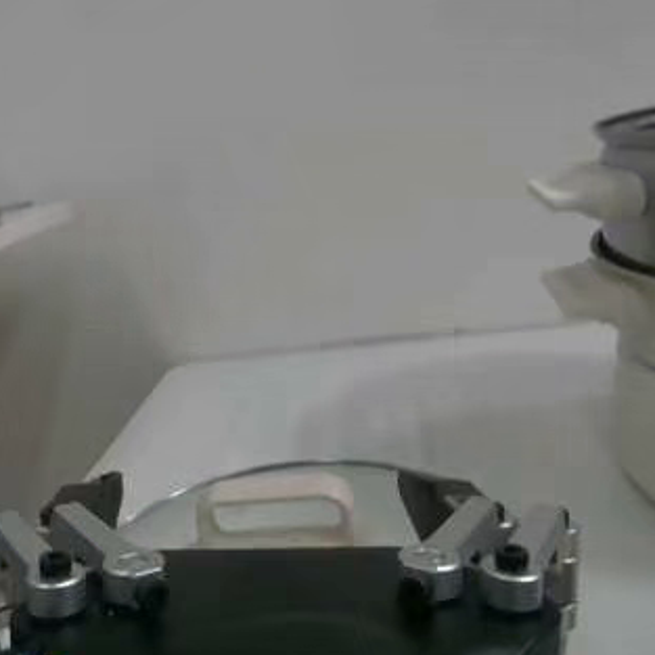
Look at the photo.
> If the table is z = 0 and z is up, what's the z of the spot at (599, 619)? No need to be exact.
0 mm.
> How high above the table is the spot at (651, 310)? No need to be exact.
128 mm.
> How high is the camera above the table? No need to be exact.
258 mm.
